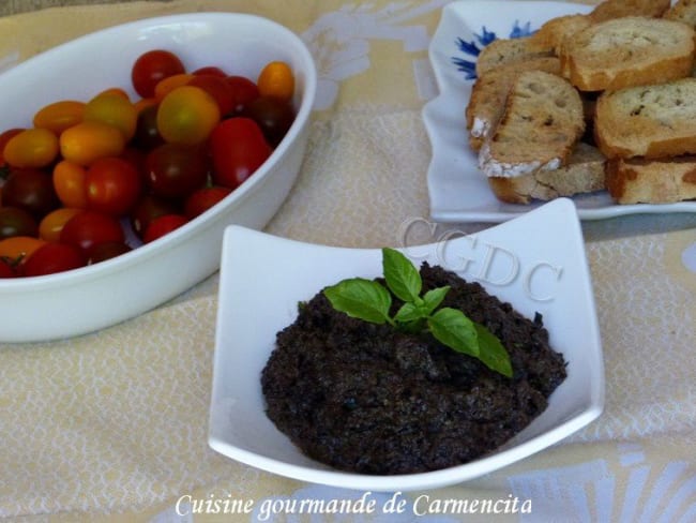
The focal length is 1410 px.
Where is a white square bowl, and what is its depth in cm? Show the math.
Pixel: (305, 269)
Endpoints: (215, 359), (594, 308)
Span in the image = √((594 - 215)² + (359 - 308)²) = 382 px
Real span ≈ 14.7 cm
Distance from the camera = focal length × real span / span in the image = 1410 × 14.7 / 382 = 54.3 cm
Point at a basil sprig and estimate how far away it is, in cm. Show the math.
Pixel: (418, 310)
Endpoints: (343, 280), (508, 355)
Span in the image = √((508 - 343)² + (355 - 280)²) = 181 px
Real span ≈ 6.5 cm
Distance from the camera = focal length × real span / span in the image = 1410 × 6.5 / 181 = 50.6 cm
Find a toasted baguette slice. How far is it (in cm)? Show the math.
Pixel: (556, 179)
Endpoints: (496, 195), (603, 166)
Span in the image = √((603 - 496)² + (195 - 166)²) = 111 px
Real span ≈ 4.9 cm
Distance from the camera = focal length × real span / span in the image = 1410 × 4.9 / 111 = 62.2 cm
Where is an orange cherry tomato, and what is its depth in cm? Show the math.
Pixel: (91, 142)
Endpoints: (60, 146), (124, 138)
Span in the image = √((124 - 60)² + (146 - 138)²) = 64 px
Real span ≈ 2.9 cm
Distance from the camera = focal length × real span / span in the image = 1410 × 2.9 / 64 = 63.9 cm
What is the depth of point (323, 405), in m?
0.500
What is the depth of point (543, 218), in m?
0.557
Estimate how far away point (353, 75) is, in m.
0.726
